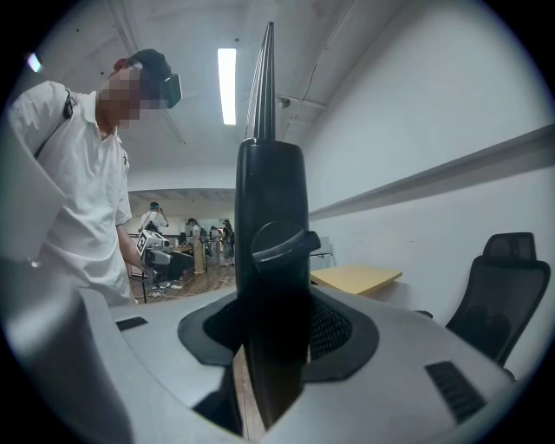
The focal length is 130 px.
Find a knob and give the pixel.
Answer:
(284,248)

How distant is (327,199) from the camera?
2015mm

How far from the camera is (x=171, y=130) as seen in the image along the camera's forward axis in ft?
7.290

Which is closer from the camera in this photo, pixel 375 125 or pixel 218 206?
pixel 375 125

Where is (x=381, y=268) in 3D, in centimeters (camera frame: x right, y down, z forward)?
(102.6, 46.9, 104.8)

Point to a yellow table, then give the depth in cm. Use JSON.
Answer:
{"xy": [355, 280], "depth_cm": 85.8}

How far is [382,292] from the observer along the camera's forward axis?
0.746 m

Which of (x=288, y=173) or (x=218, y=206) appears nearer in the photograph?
(x=288, y=173)

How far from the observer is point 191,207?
476.8cm

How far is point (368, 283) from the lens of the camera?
0.759 meters

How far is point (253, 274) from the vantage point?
0.074 metres

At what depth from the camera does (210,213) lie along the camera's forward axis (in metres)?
4.989

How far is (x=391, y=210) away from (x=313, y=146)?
76.82 inches

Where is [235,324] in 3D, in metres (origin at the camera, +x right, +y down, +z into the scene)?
(-0.029, 0.071, 0.073)

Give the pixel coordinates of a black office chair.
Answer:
[507,285]

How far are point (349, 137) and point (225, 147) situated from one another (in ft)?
10.197

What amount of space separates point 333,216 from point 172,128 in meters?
3.941

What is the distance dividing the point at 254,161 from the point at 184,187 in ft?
12.451

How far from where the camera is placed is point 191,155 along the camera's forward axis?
9.699 ft
